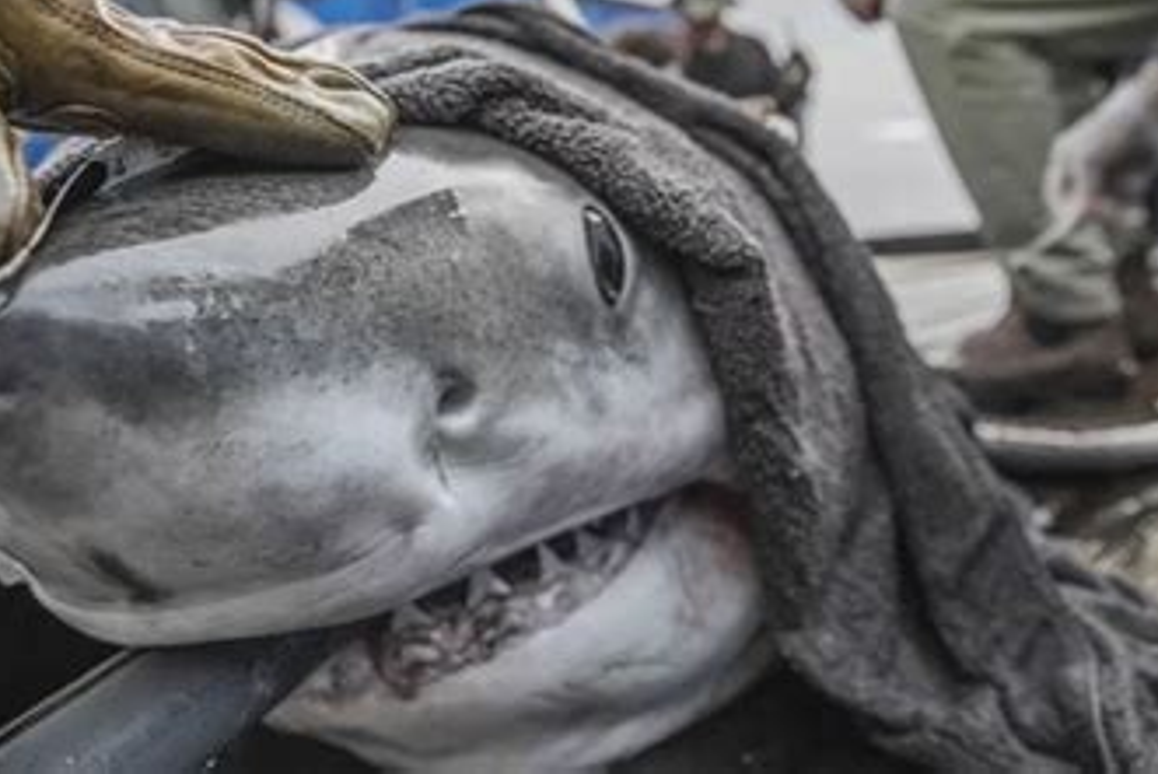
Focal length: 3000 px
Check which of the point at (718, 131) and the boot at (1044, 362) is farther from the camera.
boot at (1044, 362)

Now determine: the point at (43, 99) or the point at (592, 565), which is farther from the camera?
point at (592, 565)

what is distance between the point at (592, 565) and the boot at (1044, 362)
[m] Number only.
1.70

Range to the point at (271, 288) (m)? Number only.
2.60

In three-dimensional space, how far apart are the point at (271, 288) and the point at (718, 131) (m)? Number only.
0.81

